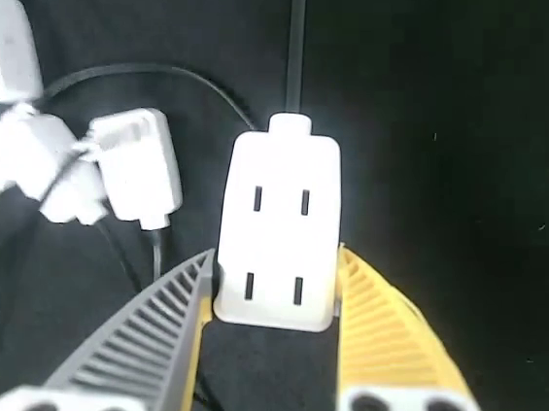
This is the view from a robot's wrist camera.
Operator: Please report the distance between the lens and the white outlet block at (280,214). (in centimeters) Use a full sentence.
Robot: The white outlet block at (280,214) appears at a camera distance of 12.7 centimeters.
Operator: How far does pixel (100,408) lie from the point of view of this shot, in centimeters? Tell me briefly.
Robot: Pixel (100,408) lies at roughly 7.2 centimeters from the camera.
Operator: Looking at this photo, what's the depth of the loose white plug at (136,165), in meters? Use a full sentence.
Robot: The loose white plug at (136,165) appears at a camera distance of 0.194 meters.
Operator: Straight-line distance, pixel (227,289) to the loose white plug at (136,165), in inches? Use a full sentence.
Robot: The actual distance between pixel (227,289) and the loose white plug at (136,165) is close to 3.8 inches.
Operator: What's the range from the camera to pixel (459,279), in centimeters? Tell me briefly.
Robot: Pixel (459,279) lies at roughly 22.1 centimeters from the camera.
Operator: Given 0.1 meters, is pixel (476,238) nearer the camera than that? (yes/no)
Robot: No
